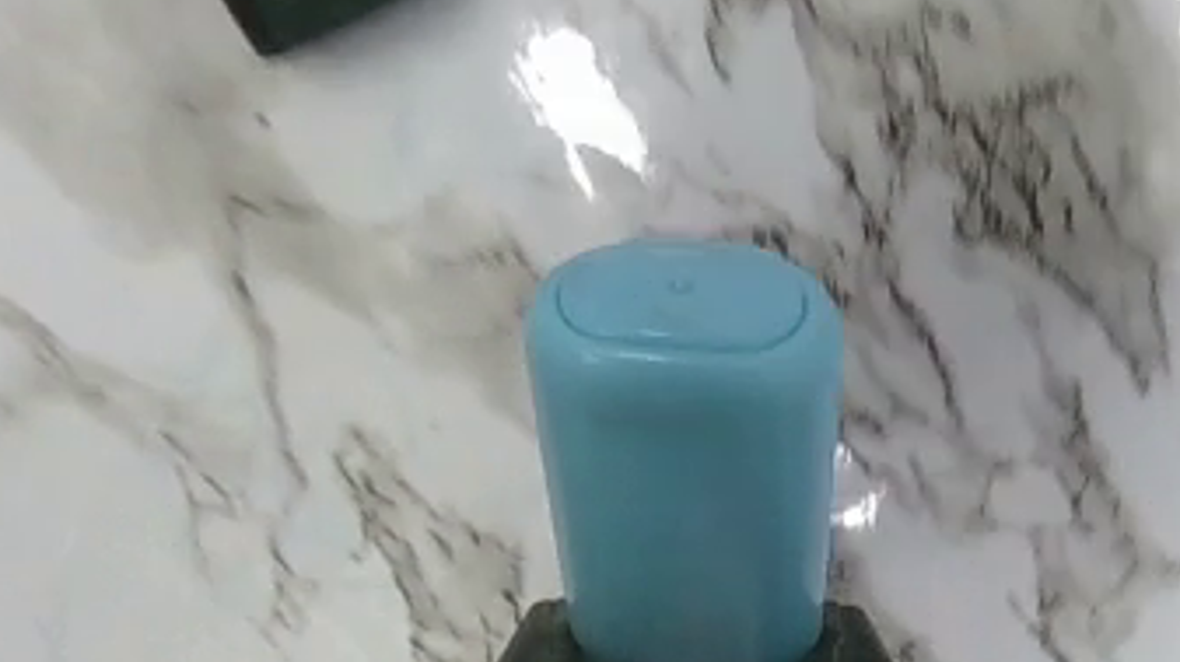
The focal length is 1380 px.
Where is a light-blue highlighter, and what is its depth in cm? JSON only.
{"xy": [684, 362], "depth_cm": 10.2}
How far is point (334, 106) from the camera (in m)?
0.155
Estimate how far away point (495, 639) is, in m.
0.188
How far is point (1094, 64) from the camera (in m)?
0.148
